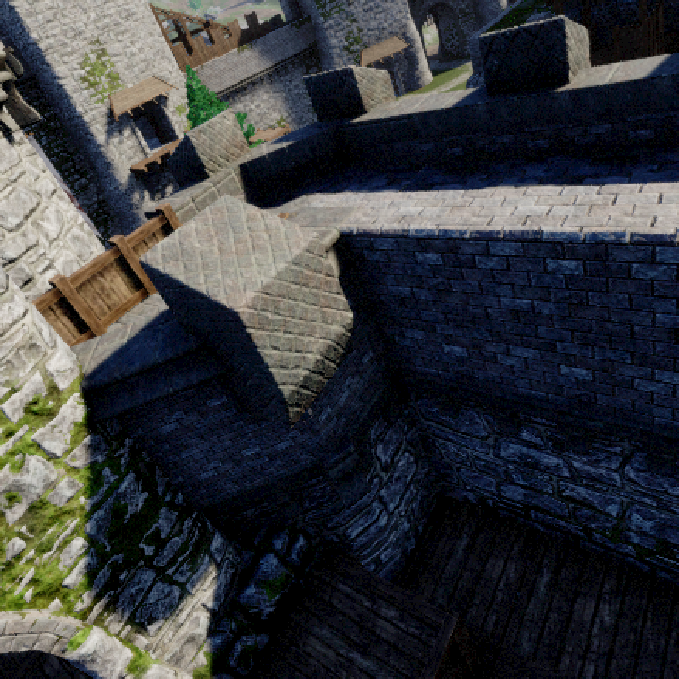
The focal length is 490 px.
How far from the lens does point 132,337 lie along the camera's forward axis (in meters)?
5.91

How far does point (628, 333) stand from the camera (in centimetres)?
497

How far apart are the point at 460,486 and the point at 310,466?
4553mm

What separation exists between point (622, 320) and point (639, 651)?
19.9ft

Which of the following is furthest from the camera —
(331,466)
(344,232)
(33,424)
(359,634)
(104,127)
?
(104,127)

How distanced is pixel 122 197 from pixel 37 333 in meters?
36.7

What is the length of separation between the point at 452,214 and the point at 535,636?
720 cm

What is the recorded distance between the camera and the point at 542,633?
28.3ft

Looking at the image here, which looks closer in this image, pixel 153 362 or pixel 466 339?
pixel 153 362

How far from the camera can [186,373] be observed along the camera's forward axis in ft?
18.2

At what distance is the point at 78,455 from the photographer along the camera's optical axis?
550cm

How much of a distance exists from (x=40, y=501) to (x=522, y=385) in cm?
562

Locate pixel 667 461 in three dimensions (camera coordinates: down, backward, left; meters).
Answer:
(1.51, -6.42, -4.15)

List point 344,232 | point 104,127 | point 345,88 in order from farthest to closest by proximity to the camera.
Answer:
point 104,127
point 345,88
point 344,232

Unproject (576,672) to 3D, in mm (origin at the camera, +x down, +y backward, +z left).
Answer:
(5025, -8100, -3623)

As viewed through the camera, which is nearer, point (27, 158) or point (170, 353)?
point (170, 353)

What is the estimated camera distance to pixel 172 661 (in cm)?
703

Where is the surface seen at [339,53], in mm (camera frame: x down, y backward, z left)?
(-29037, -47366, 4)

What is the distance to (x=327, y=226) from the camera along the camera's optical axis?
6405 millimetres

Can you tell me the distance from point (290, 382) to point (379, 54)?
52653 mm

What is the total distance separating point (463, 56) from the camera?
184 feet

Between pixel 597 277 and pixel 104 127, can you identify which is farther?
pixel 104 127

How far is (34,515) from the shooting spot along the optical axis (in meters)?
5.28
